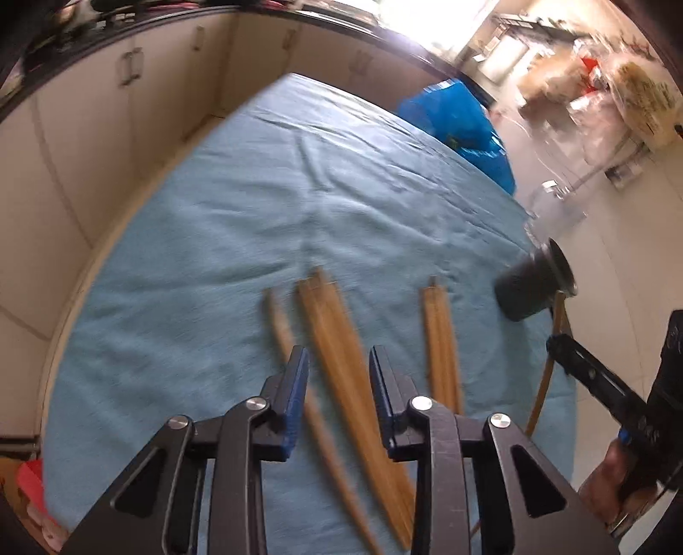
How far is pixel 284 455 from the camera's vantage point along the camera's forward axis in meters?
0.065

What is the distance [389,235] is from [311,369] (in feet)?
0.527

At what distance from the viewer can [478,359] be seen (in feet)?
0.803

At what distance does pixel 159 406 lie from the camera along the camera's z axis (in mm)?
121

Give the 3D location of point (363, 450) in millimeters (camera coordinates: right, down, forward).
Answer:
(17, 117, 158)

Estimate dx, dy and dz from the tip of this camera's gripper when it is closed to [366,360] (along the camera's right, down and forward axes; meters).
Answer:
(0.021, 0.022, 0.063)

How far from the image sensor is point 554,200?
408mm

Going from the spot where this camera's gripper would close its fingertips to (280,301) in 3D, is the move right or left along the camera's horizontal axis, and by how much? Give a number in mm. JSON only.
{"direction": "left", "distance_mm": 43}

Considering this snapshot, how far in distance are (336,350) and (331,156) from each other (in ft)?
0.757

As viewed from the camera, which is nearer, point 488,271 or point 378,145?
point 488,271

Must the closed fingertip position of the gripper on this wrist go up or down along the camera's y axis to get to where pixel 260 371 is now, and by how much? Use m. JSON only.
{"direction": "down", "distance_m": 0.021}

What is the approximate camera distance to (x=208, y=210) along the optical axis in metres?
0.194

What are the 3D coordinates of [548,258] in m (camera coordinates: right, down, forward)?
(0.243, -0.031, 0.232)

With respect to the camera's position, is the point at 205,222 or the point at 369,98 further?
the point at 369,98

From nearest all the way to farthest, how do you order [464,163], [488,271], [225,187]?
[225,187]
[488,271]
[464,163]

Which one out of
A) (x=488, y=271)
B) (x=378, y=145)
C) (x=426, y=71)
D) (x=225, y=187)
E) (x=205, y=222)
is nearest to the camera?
(x=205, y=222)

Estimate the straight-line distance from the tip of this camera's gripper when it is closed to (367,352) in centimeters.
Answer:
7.3

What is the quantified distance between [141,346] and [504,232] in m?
0.530

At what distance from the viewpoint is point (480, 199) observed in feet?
1.390

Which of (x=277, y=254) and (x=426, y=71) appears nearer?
(x=277, y=254)

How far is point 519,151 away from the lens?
78.0cm

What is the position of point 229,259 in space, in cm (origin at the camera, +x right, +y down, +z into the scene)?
(-8.3, -1.9, 18.4)

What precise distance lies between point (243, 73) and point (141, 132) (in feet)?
2.402

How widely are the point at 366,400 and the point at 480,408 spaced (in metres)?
0.137

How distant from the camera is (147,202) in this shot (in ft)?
0.563

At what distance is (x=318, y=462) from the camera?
14.5 cm
